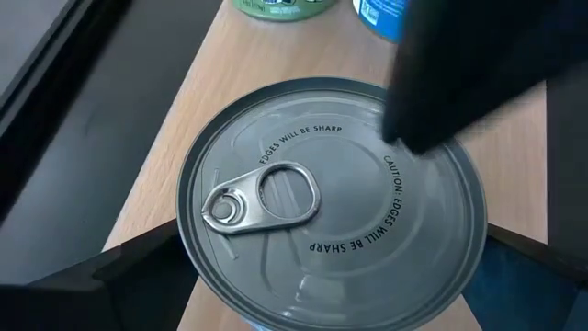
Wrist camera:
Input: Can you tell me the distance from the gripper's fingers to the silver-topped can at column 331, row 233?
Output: Something like 29 mm.
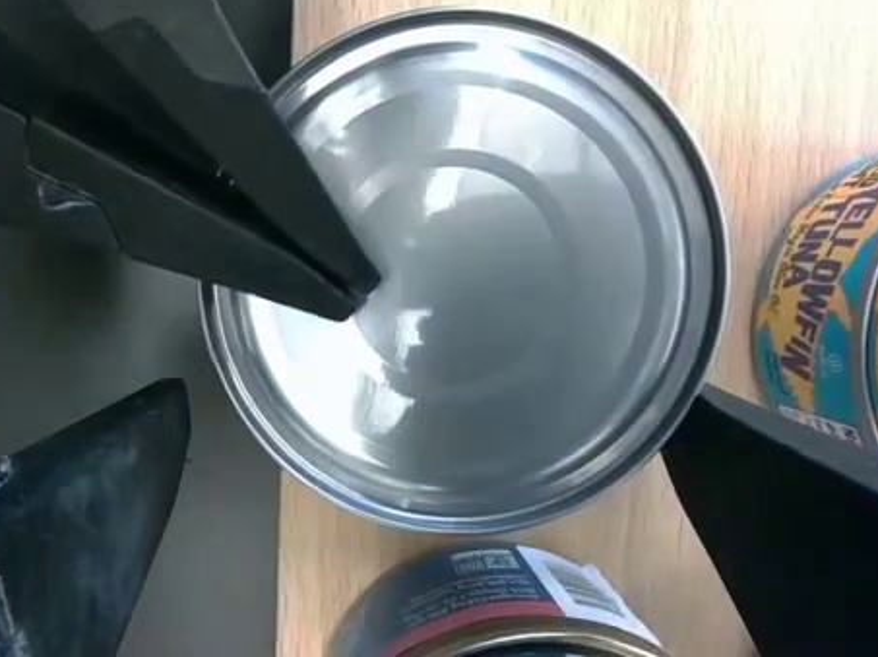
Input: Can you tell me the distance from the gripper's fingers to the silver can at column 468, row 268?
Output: Something like 26 mm.
